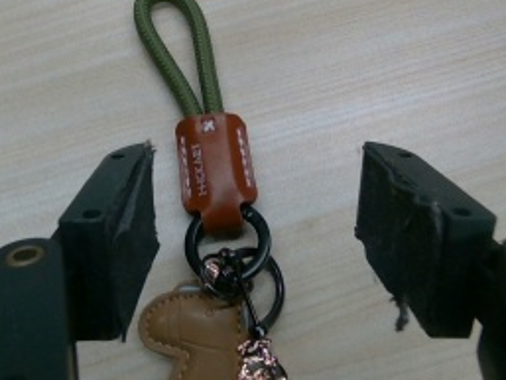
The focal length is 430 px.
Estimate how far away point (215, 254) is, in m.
0.133
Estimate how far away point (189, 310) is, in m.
0.129
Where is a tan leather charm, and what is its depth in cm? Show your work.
Position in the image: (191, 329)
Opposite edges: (138, 330), (245, 330)
Apparent size = 245 − 138 = 107 px
Real size ≈ 3.2 cm
Depth = focal length × real size ÷ apparent size = 430 × 3.2 ÷ 107 = 12.9 cm
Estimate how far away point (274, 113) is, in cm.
16.7
